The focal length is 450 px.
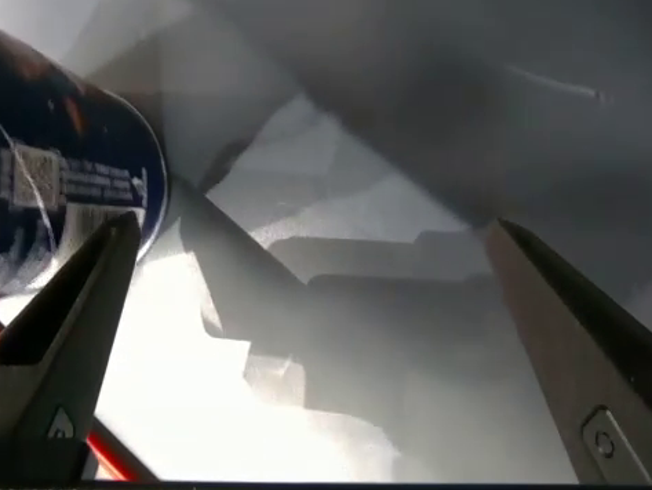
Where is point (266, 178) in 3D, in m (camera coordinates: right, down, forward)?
(-0.023, -0.025, 0.168)

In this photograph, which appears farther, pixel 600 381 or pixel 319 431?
pixel 319 431

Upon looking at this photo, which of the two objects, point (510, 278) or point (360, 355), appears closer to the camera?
point (510, 278)

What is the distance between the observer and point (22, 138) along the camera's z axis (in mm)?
89

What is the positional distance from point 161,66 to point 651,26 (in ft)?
0.56

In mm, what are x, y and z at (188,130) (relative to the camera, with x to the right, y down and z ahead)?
(-54, -44, 170)

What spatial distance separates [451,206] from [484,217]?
0.039 ft

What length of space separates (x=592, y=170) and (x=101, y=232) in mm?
157

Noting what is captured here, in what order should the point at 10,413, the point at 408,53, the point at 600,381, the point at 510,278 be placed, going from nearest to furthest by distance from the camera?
the point at 10,413 < the point at 600,381 < the point at 510,278 < the point at 408,53

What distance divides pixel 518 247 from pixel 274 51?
0.373 ft

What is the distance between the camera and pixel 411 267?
0.17 metres

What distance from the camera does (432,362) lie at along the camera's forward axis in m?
0.17

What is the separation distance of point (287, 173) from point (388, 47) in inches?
2.28

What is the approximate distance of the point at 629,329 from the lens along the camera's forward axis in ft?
0.28

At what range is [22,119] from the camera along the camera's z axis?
9.0 cm

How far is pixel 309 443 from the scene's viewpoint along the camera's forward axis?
170 millimetres

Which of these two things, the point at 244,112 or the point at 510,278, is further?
the point at 244,112

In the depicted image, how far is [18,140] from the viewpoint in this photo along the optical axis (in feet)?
0.29

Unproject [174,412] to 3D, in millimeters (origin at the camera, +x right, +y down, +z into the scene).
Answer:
(-61, 67, 174)

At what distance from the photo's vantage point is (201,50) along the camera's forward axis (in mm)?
169

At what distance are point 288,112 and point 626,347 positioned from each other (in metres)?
0.13

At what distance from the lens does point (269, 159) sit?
168 mm

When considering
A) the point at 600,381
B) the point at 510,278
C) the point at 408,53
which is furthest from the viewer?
the point at 408,53
